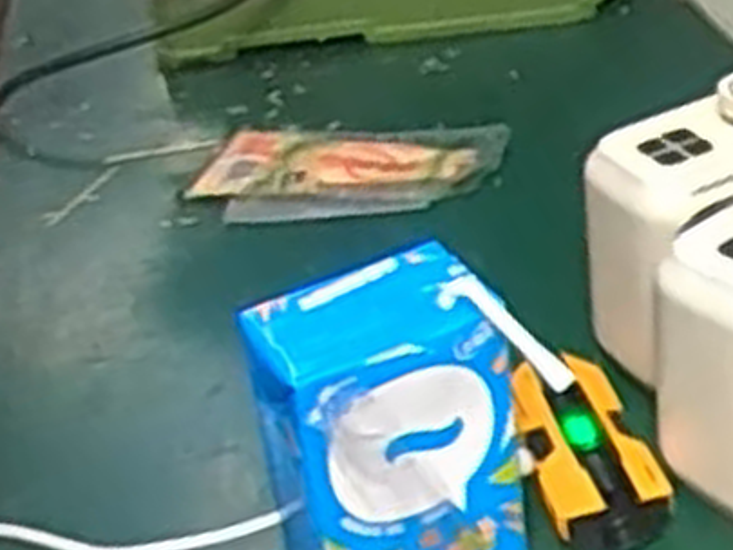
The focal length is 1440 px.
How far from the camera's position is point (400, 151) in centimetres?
70.4

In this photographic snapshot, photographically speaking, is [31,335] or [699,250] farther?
[31,335]

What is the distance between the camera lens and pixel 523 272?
62.5 centimetres

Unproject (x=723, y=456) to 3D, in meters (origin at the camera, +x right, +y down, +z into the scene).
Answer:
(0.111, 0.056, 0.458)

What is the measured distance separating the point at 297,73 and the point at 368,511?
1.572 feet

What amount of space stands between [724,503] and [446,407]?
0.11 meters

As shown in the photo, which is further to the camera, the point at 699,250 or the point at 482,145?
the point at 482,145

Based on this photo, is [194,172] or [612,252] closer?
[612,252]

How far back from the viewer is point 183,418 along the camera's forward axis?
0.57 meters

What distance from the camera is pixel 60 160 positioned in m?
0.77

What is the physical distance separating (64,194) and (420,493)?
1.234 ft

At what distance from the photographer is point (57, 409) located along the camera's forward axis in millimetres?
593

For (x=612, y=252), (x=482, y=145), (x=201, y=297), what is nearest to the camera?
(x=612, y=252)

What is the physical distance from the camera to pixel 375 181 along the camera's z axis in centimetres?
68.5

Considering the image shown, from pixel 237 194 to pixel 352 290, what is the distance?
11.19 inches

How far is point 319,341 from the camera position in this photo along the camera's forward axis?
406 millimetres

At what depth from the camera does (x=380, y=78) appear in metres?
0.81

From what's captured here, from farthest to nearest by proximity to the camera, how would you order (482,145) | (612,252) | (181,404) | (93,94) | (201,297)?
(93,94)
(482,145)
(201,297)
(181,404)
(612,252)

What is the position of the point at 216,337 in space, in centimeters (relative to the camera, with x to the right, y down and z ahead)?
(-6.3, 2.6, 60.9)

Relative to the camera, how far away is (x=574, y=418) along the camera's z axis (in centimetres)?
49.4

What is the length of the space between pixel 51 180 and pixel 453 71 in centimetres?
23.2

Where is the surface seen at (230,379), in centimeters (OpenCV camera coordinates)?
(-5.4, 4.1, 57.8)

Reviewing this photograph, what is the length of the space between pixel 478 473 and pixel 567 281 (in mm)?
204
